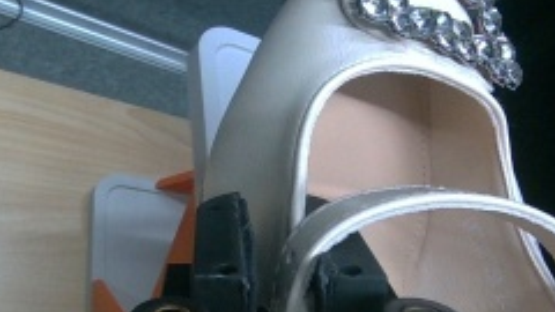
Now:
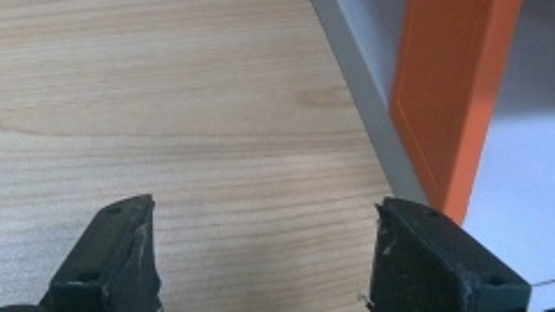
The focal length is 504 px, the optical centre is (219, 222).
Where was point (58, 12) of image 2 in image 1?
out of view
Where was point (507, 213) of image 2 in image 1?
out of view
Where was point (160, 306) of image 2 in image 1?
out of view
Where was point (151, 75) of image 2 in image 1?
out of view
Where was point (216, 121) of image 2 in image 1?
out of view
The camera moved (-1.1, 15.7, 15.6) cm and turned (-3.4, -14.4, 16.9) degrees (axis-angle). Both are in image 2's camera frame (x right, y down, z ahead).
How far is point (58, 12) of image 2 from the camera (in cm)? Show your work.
Match in image 1: out of view, so can't triangulate
Depth by eye ≈ 15.6 cm
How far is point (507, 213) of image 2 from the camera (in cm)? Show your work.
Match in image 1: out of view, so can't triangulate
Depth by eye ≈ 14.3 cm
